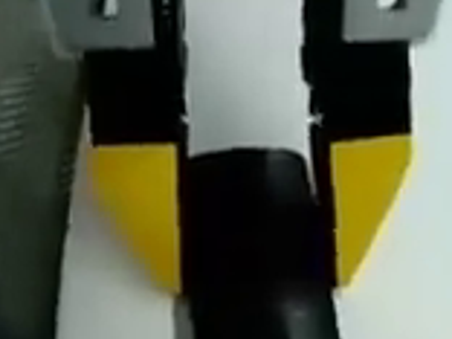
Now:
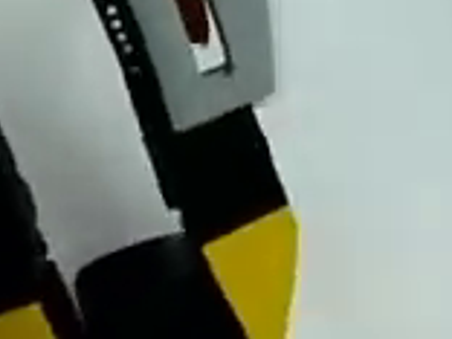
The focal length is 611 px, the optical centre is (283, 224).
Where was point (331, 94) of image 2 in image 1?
out of view
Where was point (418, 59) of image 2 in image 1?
out of view
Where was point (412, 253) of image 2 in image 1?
out of view
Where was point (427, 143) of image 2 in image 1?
out of view
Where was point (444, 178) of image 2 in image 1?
out of view
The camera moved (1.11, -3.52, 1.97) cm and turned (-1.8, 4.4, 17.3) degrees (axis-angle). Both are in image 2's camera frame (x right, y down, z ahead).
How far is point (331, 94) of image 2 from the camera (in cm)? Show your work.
Match in image 1: out of view, so can't triangulate
Depth ≈ 21.6 cm
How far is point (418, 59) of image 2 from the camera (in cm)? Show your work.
Match in image 1: out of view, so can't triangulate
Depth ≈ 22.4 cm
